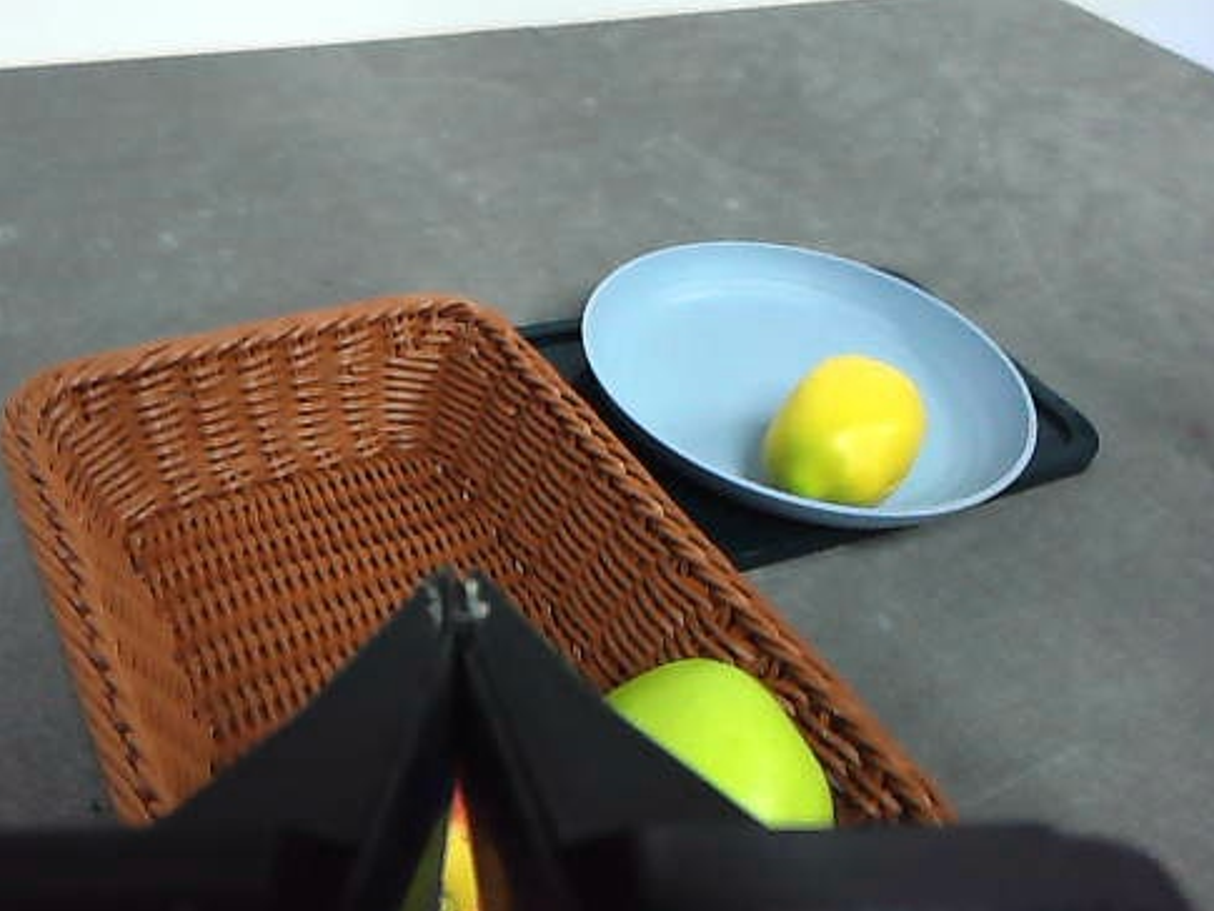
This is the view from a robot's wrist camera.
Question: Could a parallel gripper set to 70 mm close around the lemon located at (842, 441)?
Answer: Yes

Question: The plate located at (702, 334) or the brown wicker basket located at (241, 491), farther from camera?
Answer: The plate is farther.

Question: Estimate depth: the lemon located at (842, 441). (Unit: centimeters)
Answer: The depth is 44.0 cm.

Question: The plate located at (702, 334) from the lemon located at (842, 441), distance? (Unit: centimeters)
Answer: Best guess: 13.8 cm.

